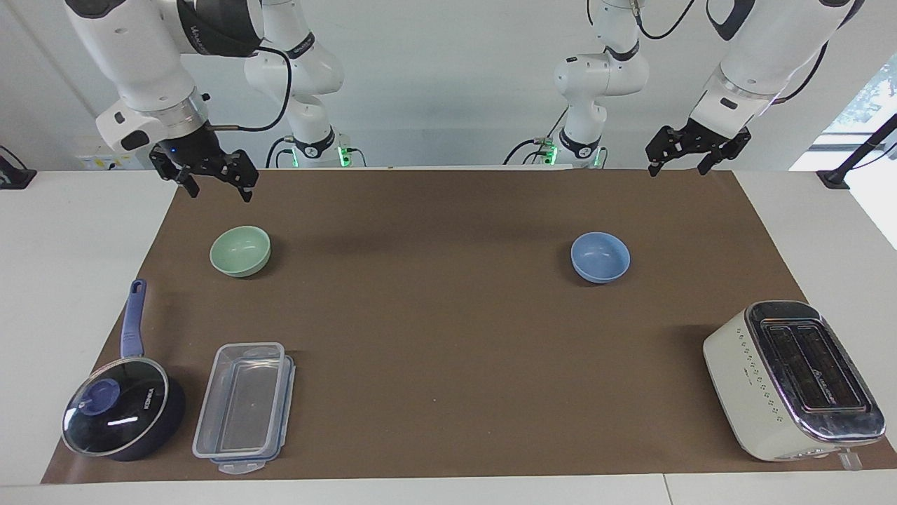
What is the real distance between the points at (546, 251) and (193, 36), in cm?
83.1
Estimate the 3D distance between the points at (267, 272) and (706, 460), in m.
1.004
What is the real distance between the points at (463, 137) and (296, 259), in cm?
112.7
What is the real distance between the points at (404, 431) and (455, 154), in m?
1.457
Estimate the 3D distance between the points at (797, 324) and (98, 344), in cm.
139.0
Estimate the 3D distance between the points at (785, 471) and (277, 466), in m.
0.943
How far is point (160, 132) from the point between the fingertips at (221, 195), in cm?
19.1
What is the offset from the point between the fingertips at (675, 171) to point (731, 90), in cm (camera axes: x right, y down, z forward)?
-2.9, -7.1, -19.5
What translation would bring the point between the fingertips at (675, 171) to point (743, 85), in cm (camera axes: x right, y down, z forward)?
-2.0, -7.3, -20.7
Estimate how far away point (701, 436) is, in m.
0.834
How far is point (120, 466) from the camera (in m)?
0.779
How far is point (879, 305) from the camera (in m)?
1.029
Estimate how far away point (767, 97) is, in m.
0.565
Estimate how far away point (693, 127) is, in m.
0.659
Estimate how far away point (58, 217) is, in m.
1.113
